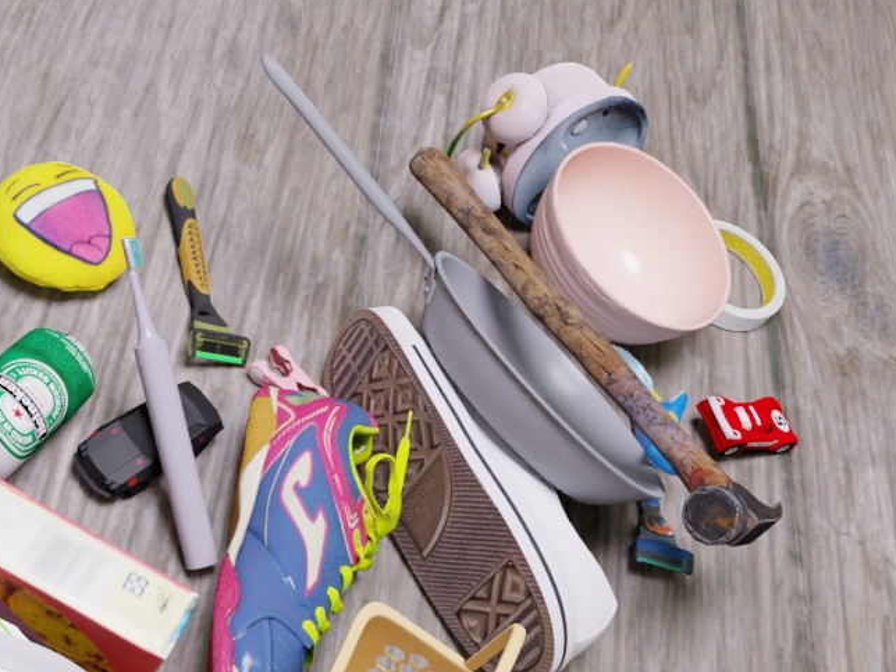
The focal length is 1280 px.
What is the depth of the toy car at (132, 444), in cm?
73.7
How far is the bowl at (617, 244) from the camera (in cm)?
90.2
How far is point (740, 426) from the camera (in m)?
0.882
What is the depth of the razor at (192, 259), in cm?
82.4
